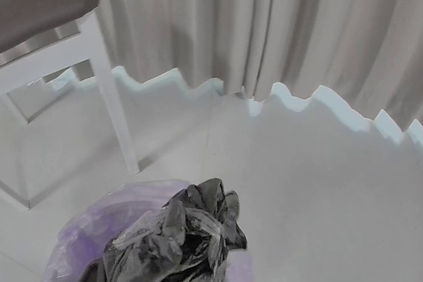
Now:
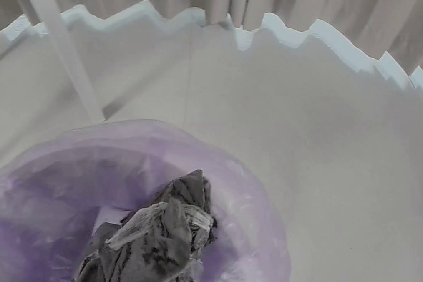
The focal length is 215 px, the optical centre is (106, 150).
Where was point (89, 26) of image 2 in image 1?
[126, 86]
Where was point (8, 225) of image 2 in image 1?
[87, 242]
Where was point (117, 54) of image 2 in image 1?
[150, 115]
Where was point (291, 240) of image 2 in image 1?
[280, 274]
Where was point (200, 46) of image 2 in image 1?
[218, 113]
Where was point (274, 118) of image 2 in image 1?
[273, 176]
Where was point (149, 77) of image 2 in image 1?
[175, 138]
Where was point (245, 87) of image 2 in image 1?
[251, 150]
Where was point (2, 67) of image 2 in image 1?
[52, 114]
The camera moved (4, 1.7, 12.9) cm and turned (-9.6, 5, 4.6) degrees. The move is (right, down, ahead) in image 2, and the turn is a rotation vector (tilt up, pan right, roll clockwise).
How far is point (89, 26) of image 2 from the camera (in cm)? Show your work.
Match in image 1: (126, 86)
Lens distortion: too large to triangulate
Depth ≈ 61.7 cm
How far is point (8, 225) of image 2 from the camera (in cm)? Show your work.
Match in image 1: (87, 242)
Lens distortion: too large to triangulate
Depth ≈ 16.8 cm
